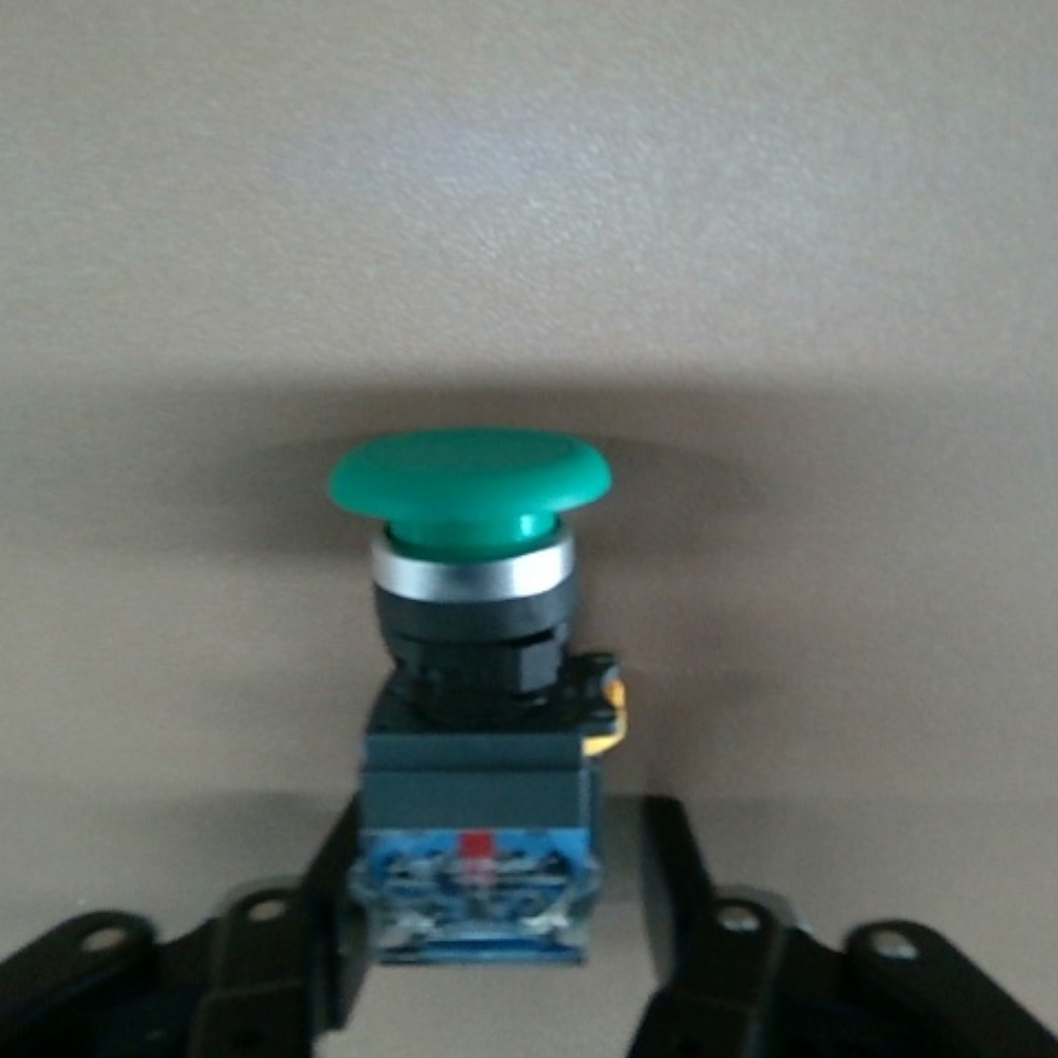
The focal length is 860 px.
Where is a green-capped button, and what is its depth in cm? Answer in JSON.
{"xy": [474, 494], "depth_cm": 11.1}
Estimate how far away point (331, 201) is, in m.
0.129
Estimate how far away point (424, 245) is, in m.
0.130
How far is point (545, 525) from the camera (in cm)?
11.7
